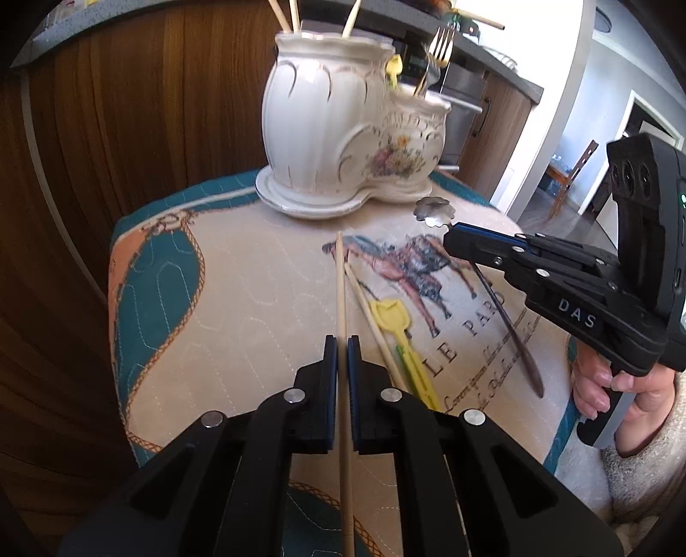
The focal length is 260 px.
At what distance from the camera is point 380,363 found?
0.477ft

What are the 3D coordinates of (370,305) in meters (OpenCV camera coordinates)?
(0.020, 0.016, 0.172)

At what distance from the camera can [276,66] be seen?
129 millimetres

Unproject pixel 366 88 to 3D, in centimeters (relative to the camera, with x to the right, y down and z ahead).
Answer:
(1.7, -12.2, 13.3)

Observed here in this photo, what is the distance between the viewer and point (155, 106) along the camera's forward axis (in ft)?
0.858

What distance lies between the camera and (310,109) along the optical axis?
13.7 centimetres

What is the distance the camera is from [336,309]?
0.545 feet

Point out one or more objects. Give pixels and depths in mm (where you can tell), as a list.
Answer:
- wooden chopstick [341,283]
- yellow plastic utensil [399,334]: 159 mm
- white double ceramic holder [339,129]: 147 mm
- printed horse mat [240,300]: 157 mm

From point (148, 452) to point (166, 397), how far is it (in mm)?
34

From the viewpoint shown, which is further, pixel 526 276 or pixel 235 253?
pixel 235 253

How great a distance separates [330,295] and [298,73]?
0.146 m

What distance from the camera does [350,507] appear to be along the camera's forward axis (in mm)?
90

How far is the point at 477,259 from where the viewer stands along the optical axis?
5.61 inches

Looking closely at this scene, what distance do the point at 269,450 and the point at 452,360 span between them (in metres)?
0.135

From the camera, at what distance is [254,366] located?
0.132 metres

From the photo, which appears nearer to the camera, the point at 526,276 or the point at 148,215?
the point at 526,276

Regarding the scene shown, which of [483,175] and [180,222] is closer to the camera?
[180,222]

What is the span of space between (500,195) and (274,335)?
127.7 cm
